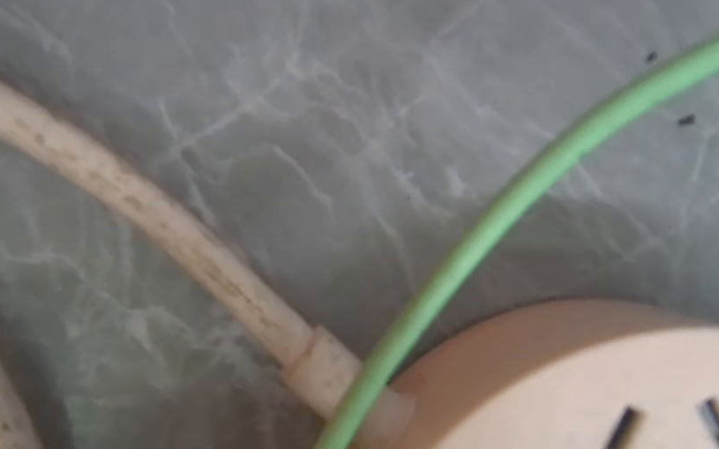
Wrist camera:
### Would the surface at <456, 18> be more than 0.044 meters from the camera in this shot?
Yes

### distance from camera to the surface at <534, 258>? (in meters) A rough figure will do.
0.11

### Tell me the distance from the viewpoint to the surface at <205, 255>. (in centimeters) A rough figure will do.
9

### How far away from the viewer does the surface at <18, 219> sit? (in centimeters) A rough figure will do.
9

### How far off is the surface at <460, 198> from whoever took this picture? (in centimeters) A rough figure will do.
11

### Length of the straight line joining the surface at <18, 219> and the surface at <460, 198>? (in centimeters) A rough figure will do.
7

